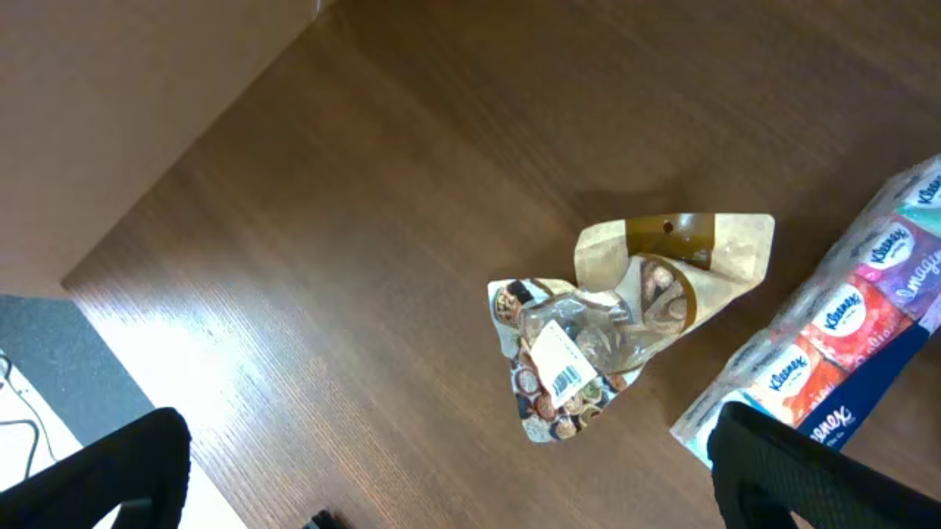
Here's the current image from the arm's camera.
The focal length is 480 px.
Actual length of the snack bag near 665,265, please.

Approx. 20.4 cm.

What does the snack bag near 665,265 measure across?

Approx. 10.5 cm.

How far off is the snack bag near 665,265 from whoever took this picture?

Approx. 34.9 cm.

